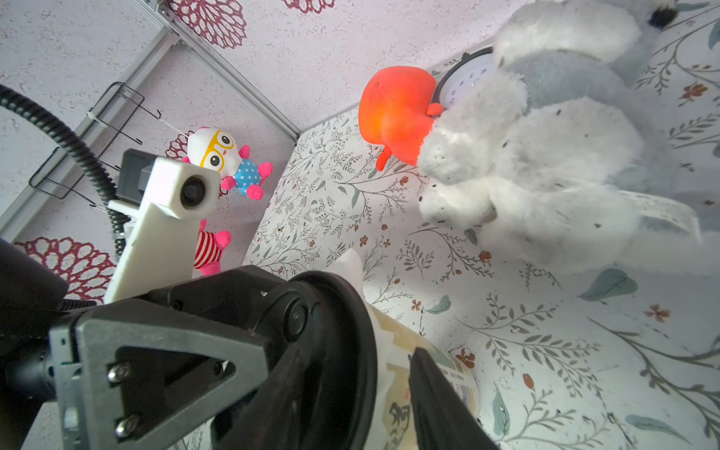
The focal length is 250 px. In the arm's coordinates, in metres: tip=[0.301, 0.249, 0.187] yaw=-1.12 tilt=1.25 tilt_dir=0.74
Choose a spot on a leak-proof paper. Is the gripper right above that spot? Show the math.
Leak-proof paper: pixel (389, 362)
Going straight down, the gripper lands at: (363, 365)
Offset right in the image ≈ 0.001 m
Offset up in the image ≈ 0.003 m
Image right, in the arm's axes = (cos(yaw), sin(yaw)) = (cos(-1.12), sin(-1.12)) = (0.436, -0.900)
Image up, in the arm's axes = (-sin(yaw), cos(yaw)) = (0.900, 0.436)
Move = offset right × image right + offset up × image up = 0.001 × (0.436, -0.900) + 0.003 × (0.900, 0.436) = (0.003, 0.000) m
New position = tip + move = (0.301, 0.249) + (0.003, 0.000) = (0.304, 0.249) m
Distance to move = √(0.003² + 0.000²) = 0.003 m
Lined up (within 0.02 m)? 0.003 < 0.02, so yes
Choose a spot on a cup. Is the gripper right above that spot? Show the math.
Cup: pixel (460, 374)
Going straight down, the gripper lands at: (363, 365)
Offset right in the image ≈ -0.015 m (measured parallel to the ground, though from here the point appears right of the landing spot)
Offset up in the image ≈ 0.016 m (measured parallel to the ground, though from here the point appears below the landing spot)
Image right, in the arm's axes = (cos(yaw), sin(yaw)) = (cos(-1.12), sin(-1.12)) = (0.436, -0.900)
Image up, in the arm's axes = (-sin(yaw), cos(yaw)) = (0.900, 0.436)
Move = offset right × image right + offset up × image up = -0.015 × (0.436, -0.900) + 0.016 × (0.900, 0.436) = (0.008, 0.020) m
New position = tip + move = (0.301, 0.249) + (0.008, 0.020) = (0.309, 0.269) m
Distance to move = √(0.008² + 0.020²) = 0.022 m
Lined up (within 0.02 m)? 0.022 ≥ 0.02, so no
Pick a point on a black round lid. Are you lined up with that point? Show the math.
Black round lid: pixel (342, 342)
Going straight down, the gripper lands at: (363, 365)
Offset right in the image ≈ -0.007 m
Offset up in the image ≈ 0.008 m
Image right, in the arm's axes = (cos(yaw), sin(yaw)) = (cos(-1.12), sin(-1.12)) = (0.436, -0.900)
Image up, in the arm's axes = (-sin(yaw), cos(yaw)) = (0.900, 0.436)
Move = offset right × image right + offset up × image up = -0.007 × (0.436, -0.900) + 0.008 × (0.900, 0.436) = (0.004, 0.010) m
New position = tip + move = (0.301, 0.249) + (0.004, 0.010) = (0.305, 0.259) m
Distance to move = √(0.004² + 0.010²) = 0.011 m
Lined up (within 0.02 m)? 0.011 < 0.02, so yes
